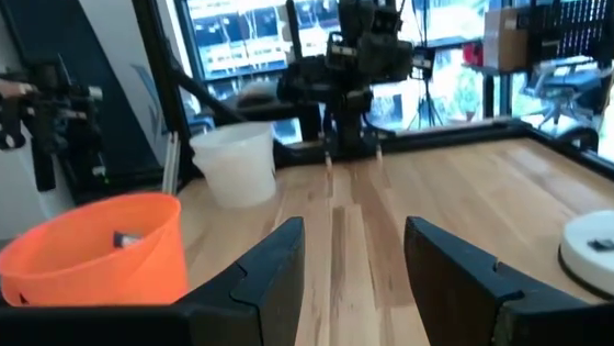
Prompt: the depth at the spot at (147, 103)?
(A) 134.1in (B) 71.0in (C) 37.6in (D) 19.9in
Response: (A)

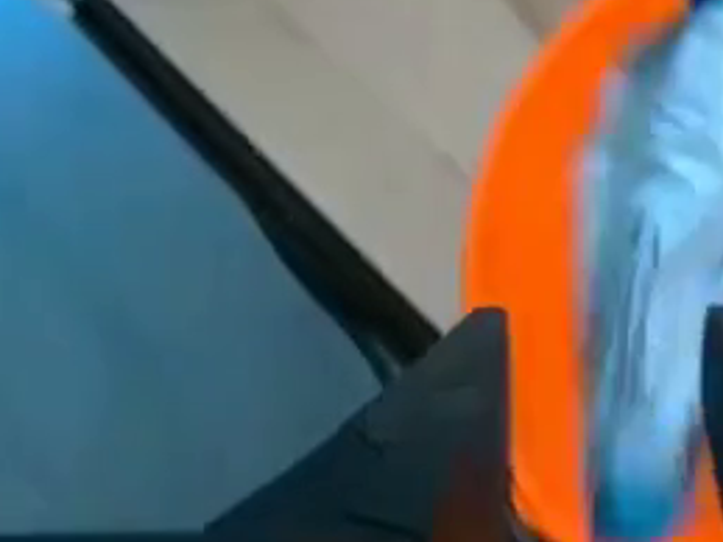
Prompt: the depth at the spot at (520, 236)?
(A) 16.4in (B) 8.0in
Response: (B)

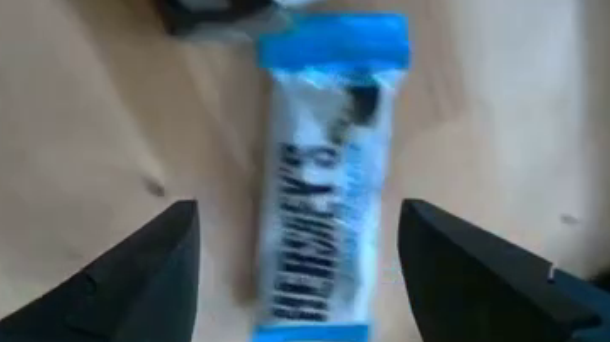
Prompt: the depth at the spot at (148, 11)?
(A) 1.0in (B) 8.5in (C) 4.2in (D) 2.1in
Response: (C)

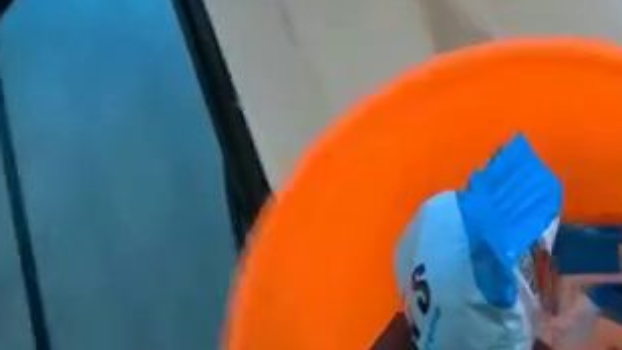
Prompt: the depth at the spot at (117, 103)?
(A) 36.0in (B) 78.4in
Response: (B)

